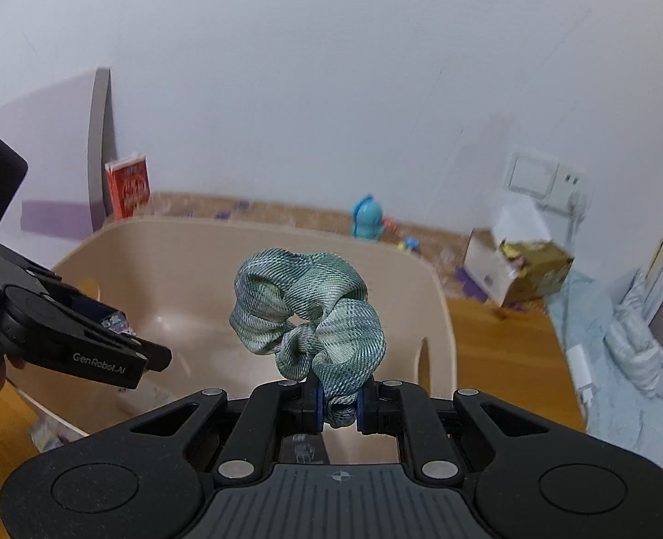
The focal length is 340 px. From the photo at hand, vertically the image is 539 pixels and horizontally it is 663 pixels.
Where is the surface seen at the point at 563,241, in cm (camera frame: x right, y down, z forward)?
(40.8, -5.4, 50.5)

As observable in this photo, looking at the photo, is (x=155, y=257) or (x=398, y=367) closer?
(x=398, y=367)

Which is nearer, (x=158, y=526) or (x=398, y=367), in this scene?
(x=158, y=526)

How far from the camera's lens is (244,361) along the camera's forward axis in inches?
11.72

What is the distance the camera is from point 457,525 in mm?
38

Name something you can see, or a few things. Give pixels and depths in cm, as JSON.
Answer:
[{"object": "green scrunchie", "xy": [309, 309], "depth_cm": 11.2}, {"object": "gold-wrapped package", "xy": [535, 269], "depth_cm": 37.7}]

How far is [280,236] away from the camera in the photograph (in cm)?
28.5

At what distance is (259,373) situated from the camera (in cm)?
28.7

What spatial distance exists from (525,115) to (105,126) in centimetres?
78.1

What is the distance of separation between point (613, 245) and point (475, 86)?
15.15 inches

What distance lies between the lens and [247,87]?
49.1 centimetres

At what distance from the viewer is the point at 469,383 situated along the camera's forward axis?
294mm

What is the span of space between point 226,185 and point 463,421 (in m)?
0.600

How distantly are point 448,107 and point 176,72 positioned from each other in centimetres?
46.0

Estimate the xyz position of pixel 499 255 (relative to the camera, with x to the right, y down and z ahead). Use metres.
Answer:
(0.208, -0.019, 0.391)

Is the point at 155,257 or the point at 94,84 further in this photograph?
the point at 94,84

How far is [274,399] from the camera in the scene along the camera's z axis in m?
0.083

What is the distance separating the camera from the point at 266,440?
64mm
